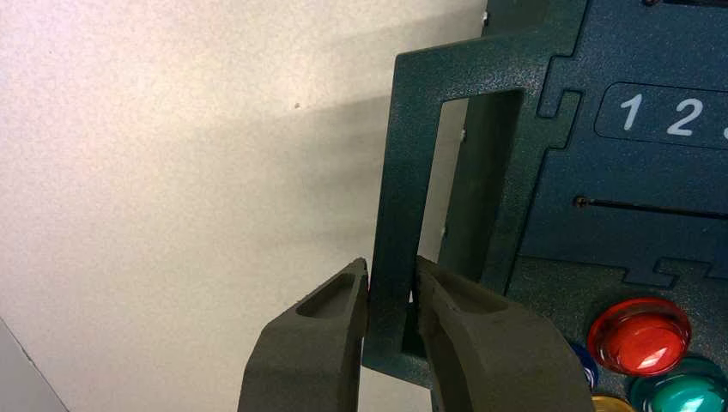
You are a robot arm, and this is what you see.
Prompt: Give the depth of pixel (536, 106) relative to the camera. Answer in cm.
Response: about 10.5 cm

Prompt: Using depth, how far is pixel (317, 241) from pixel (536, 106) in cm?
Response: about 14.9 cm

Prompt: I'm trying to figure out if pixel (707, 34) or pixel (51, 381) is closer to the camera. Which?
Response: pixel (707, 34)

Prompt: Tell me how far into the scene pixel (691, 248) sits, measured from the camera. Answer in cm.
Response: about 11.8 cm

